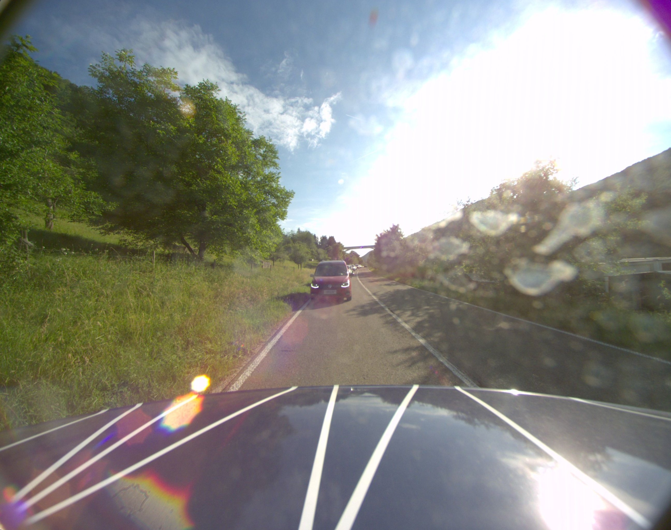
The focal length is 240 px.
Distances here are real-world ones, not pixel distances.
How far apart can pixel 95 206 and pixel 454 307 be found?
35.4 ft

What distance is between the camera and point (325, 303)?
10.3 meters

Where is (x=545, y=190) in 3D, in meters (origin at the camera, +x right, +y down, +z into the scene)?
(7.16, -2.65, 8.09)

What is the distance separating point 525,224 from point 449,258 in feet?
24.7

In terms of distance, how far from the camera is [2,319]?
374 centimetres

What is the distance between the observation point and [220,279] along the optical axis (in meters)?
11.0

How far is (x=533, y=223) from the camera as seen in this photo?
8081 millimetres

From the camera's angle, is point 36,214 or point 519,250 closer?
point 36,214

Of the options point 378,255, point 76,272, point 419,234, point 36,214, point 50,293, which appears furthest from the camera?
point 378,255

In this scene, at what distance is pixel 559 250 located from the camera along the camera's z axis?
7.17 metres

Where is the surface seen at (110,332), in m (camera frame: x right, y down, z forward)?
(-4.17, 1.18, 4.34)

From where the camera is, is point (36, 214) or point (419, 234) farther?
point (419, 234)

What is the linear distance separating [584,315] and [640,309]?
317 centimetres

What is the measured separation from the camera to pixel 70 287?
213 inches

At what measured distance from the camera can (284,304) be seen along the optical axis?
366 inches

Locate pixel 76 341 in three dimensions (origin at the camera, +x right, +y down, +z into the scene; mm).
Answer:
(-4361, 1231, 3951)

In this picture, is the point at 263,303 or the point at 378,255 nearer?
the point at 263,303

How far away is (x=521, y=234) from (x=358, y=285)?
37.5ft

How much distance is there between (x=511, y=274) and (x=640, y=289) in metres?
2.99

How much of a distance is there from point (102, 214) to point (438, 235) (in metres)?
16.3

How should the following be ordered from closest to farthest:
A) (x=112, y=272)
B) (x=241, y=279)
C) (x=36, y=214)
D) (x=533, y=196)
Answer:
(x=36, y=214) → (x=112, y=272) → (x=533, y=196) → (x=241, y=279)

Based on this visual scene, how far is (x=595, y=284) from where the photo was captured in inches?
343

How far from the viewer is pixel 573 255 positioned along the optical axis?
23.6ft
